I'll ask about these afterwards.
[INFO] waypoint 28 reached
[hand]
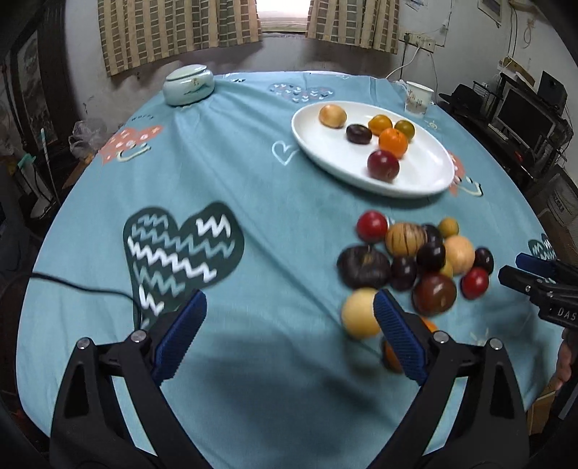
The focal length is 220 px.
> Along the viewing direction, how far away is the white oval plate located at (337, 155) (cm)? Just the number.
29
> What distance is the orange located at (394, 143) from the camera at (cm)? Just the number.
28
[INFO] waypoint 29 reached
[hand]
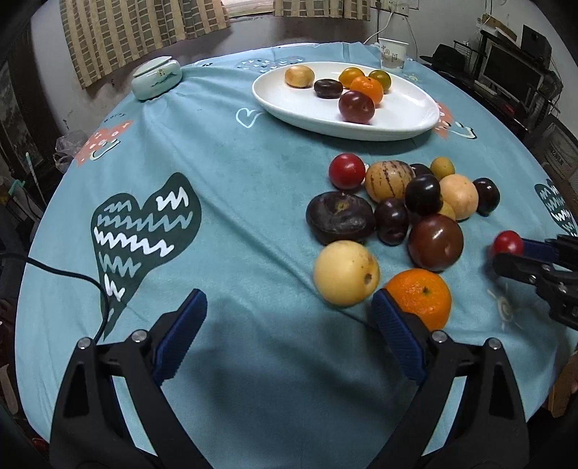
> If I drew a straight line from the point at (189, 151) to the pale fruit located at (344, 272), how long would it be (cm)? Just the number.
22
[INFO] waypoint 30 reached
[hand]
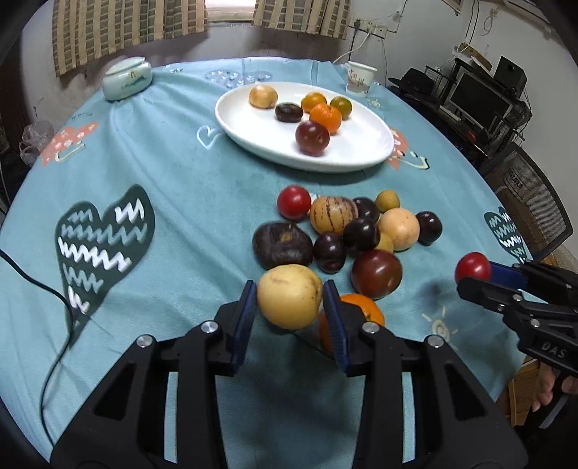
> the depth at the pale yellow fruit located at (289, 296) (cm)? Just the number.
10
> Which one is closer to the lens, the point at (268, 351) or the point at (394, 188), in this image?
point at (268, 351)
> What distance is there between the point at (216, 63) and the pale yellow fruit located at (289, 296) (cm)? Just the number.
66
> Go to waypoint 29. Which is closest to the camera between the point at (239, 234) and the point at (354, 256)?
point at (354, 256)
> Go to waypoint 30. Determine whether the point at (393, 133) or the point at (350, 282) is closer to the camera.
point at (350, 282)
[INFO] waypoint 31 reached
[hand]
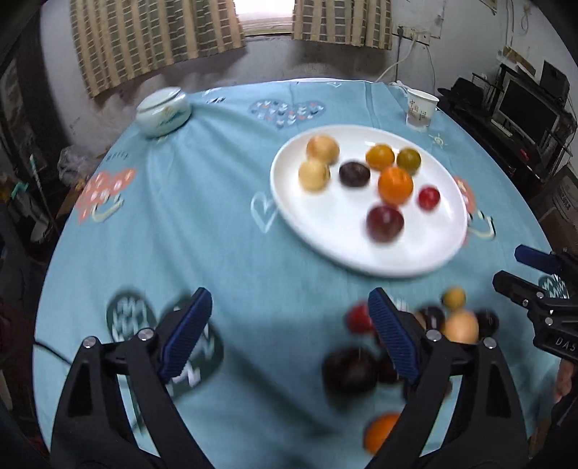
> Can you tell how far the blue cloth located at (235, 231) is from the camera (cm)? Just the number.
25
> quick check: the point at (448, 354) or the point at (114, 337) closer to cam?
point at (448, 354)
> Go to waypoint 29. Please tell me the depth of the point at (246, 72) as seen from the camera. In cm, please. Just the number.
37
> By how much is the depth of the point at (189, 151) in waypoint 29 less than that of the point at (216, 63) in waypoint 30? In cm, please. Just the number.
25
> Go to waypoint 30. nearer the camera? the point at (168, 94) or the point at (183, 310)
point at (183, 310)
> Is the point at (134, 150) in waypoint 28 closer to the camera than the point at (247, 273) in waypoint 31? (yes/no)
No
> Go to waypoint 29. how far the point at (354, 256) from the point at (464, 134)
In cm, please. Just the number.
30
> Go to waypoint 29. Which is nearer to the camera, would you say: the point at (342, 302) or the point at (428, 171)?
point at (342, 302)
